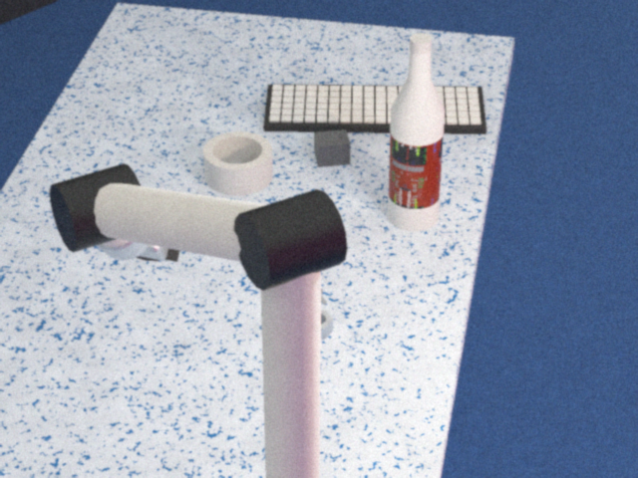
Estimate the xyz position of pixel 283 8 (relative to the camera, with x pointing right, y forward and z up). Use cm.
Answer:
(-10.6, 458.6, 69.3)

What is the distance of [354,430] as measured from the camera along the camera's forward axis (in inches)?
74.97

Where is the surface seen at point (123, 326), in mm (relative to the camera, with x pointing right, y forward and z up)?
(-265, 2069, -118)

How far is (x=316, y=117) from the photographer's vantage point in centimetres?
246.8

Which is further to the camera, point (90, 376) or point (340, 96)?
point (340, 96)

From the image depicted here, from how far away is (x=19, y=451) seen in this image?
1876 millimetres

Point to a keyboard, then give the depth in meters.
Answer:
(363, 109), 2.487 meters

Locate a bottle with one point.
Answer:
(416,144)

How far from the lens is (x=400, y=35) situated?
2.712 meters

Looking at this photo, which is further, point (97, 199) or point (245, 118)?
point (245, 118)

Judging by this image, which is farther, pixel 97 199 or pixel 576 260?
pixel 576 260

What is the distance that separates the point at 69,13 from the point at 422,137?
103.75 inches

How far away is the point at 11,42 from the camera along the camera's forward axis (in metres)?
4.425

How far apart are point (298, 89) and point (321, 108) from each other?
0.071 m

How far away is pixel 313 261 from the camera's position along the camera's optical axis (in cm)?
130.1

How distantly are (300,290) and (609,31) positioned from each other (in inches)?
130.90

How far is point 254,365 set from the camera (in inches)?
78.84

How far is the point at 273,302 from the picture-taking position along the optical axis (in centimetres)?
133.7

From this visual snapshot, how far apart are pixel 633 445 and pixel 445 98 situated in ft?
3.179
